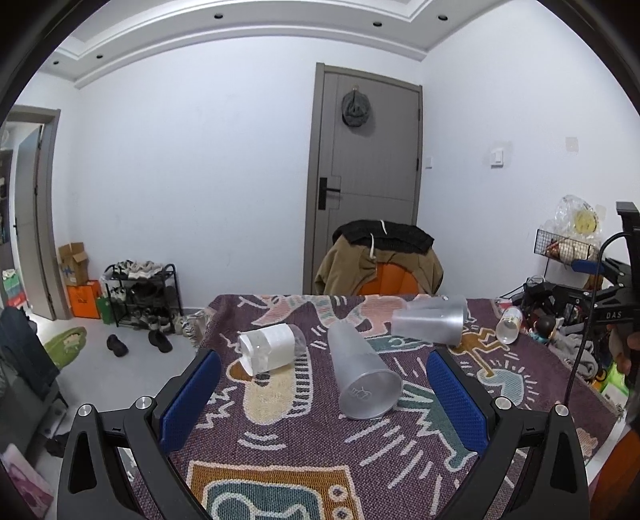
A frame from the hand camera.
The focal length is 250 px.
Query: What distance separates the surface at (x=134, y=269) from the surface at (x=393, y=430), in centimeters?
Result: 191.5 centimeters
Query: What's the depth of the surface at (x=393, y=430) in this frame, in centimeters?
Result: 27.5 centimeters
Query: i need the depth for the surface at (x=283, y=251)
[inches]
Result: 71.7 inches
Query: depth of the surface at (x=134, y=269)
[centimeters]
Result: 144.6 centimeters
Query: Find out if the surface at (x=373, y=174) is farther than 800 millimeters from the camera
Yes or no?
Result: yes
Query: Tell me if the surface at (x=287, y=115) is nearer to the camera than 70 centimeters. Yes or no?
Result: no
